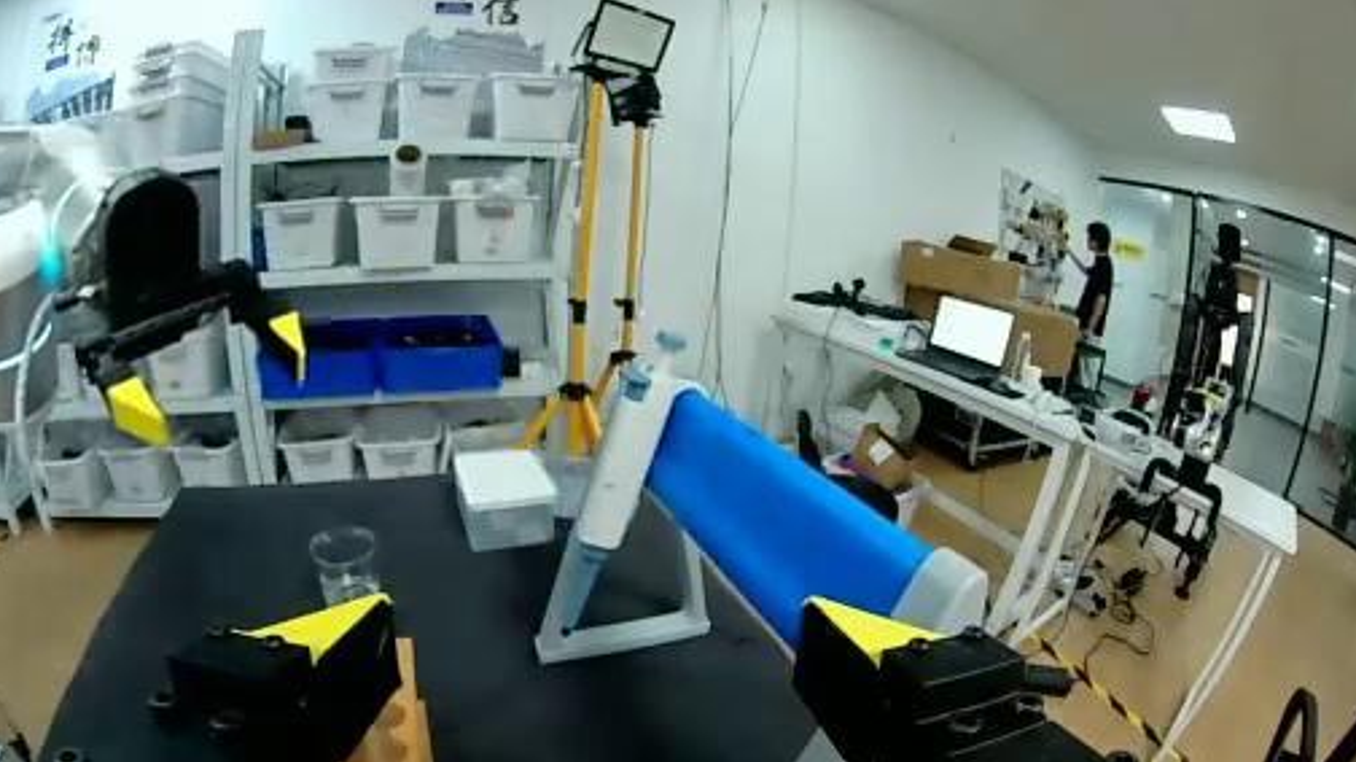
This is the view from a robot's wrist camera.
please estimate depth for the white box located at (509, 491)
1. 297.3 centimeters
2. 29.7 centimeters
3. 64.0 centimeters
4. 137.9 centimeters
3

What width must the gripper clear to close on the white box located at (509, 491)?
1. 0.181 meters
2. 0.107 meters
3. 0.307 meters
2

